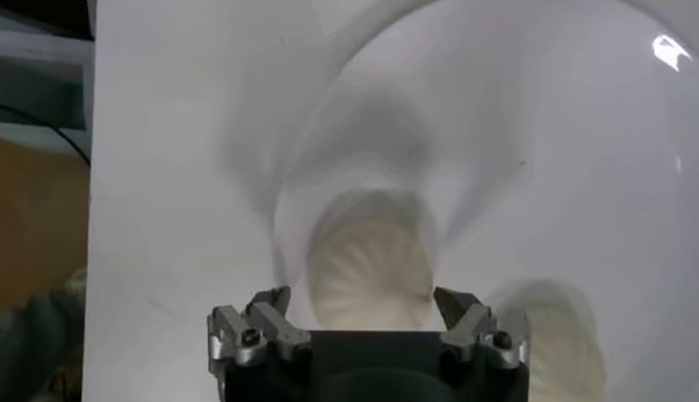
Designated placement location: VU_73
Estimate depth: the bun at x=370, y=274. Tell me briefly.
Looks like 9.6 inches.

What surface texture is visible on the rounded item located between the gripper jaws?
Pleats radiating from the centre.

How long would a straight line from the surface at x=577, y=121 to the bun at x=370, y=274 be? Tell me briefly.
approx 6.8 inches

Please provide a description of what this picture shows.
A dark robotic gripper with metallic jaws is positioned by pale, rounded bun-like items on a glossy surface, which rests on a white tabletop.

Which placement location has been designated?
VU_73

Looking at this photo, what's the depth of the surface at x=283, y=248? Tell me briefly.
About 9.7 inches from the camera.

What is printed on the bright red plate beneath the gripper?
The plate is white, with no visible print.

